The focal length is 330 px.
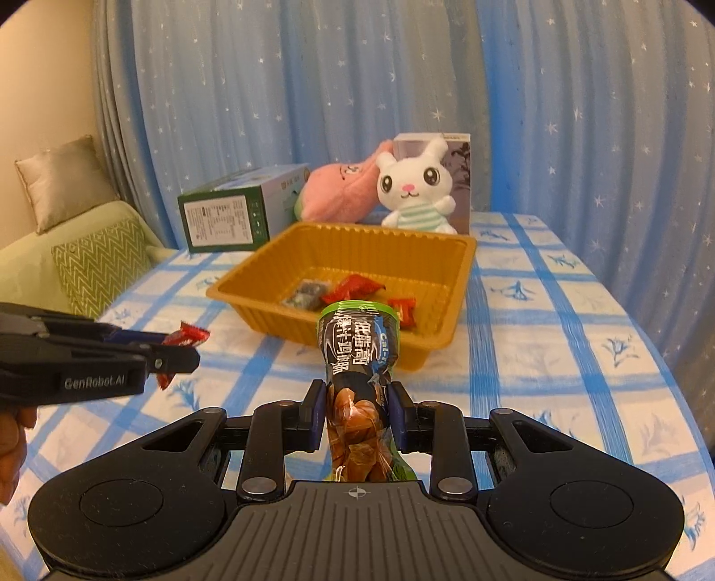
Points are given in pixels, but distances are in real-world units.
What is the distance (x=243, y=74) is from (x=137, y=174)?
30.07 inches

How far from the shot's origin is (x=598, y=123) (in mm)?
497

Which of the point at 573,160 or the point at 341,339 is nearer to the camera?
the point at 341,339

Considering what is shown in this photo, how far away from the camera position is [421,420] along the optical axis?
0.313ft

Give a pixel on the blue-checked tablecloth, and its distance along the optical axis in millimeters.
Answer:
(558, 357), 308 millimeters

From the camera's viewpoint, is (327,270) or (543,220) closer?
(327,270)

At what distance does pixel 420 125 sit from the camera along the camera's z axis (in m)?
0.659

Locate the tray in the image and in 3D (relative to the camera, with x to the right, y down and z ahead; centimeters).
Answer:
(460, 277), at (10.7, -3.2, 33.3)

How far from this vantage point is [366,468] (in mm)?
118

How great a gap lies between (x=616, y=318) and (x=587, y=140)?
0.445 metres

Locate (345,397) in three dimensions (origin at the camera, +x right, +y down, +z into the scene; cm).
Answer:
(-0.4, 3.5, 12.9)

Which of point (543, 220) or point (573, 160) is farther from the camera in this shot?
point (543, 220)

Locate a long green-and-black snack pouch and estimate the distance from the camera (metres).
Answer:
(357, 352), 0.152 metres

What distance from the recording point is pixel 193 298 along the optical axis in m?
0.481

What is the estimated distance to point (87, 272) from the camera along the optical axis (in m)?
0.924

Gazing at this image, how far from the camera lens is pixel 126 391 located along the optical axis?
0.400ft

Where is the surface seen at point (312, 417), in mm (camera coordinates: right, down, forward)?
(-13, 33, 97)

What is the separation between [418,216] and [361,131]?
17.34 inches

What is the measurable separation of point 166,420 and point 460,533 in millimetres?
326

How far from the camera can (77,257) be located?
0.891 m
